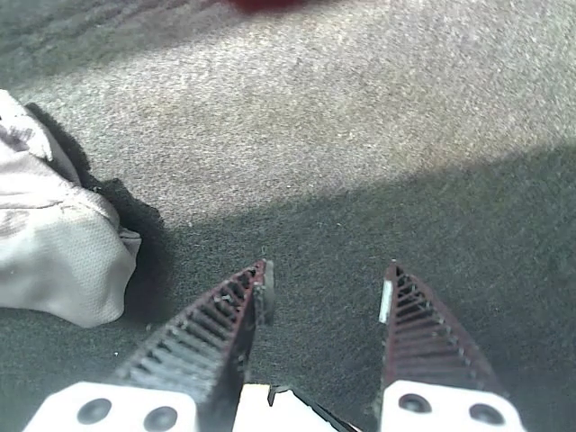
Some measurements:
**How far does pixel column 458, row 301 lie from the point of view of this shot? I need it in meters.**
I'd say 0.224 m.

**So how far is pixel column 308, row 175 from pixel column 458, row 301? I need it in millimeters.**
Best guess: 108 mm.

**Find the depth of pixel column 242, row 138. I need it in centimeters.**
Roughly 20.7 cm.

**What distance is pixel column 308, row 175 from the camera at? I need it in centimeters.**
Maybe 21.1 cm.

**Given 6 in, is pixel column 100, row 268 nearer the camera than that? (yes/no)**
no

